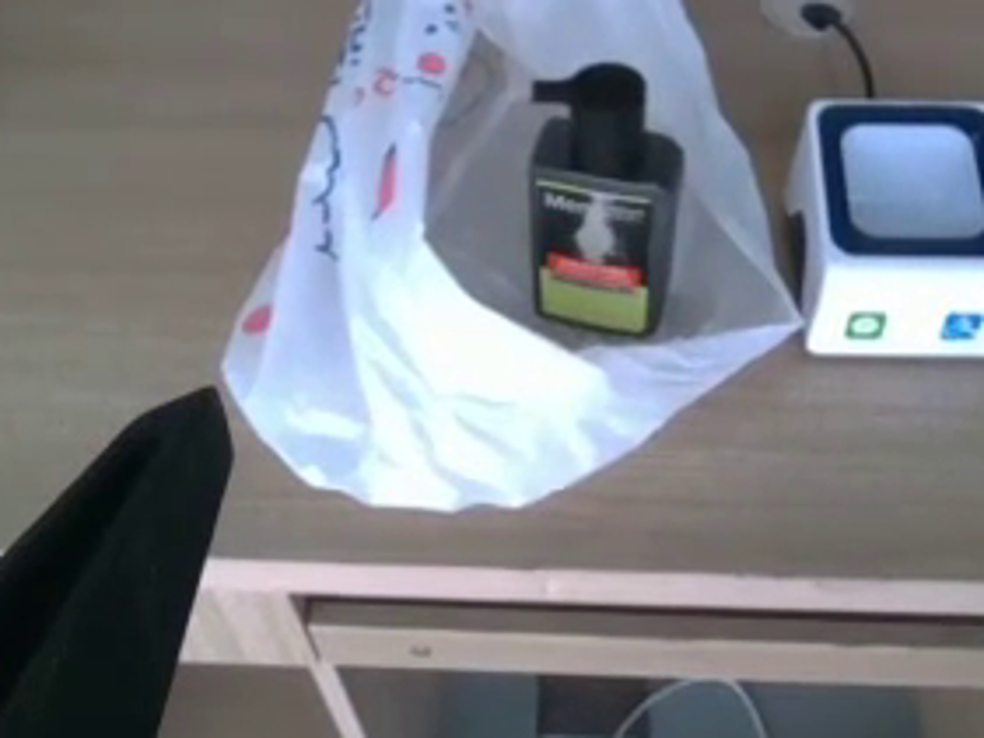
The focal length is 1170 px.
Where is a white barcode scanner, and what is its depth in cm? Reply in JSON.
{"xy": [901, 190], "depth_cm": 52.7}
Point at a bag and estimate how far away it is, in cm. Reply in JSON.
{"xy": [435, 400], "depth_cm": 43.7}
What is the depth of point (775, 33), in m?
0.69
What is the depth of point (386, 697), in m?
0.85
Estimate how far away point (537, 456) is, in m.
0.45
